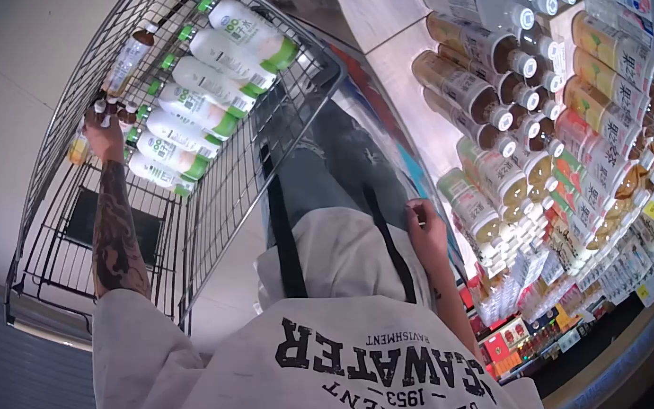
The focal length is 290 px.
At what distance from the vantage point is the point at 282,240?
45.9 centimetres

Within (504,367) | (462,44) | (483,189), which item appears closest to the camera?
(462,44)

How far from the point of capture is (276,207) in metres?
0.503

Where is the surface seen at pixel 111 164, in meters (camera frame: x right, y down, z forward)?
(-0.364, -0.076, 0.394)

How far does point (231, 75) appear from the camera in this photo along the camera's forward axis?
0.592 meters

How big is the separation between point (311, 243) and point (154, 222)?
54.2cm

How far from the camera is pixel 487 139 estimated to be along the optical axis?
1.308ft

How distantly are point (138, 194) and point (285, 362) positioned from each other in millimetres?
740

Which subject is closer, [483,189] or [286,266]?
[286,266]

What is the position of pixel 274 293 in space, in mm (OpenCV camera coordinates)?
(-78, 134, 419)

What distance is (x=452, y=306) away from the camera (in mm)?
452

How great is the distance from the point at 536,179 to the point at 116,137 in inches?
34.31

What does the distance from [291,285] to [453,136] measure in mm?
485

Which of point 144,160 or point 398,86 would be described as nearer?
point 398,86

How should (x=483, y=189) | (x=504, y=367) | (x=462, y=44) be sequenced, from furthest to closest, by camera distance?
(x=504, y=367), (x=483, y=189), (x=462, y=44)

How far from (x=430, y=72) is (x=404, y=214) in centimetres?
28.6

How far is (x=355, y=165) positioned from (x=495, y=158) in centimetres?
34.7

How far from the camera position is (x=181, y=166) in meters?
0.746

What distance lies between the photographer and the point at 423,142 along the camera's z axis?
0.600 metres

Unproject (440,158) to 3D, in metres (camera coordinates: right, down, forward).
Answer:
(0.268, -0.111, 0.648)

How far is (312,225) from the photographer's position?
0.460 metres

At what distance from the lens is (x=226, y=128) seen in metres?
0.691

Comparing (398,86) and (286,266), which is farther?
(398,86)
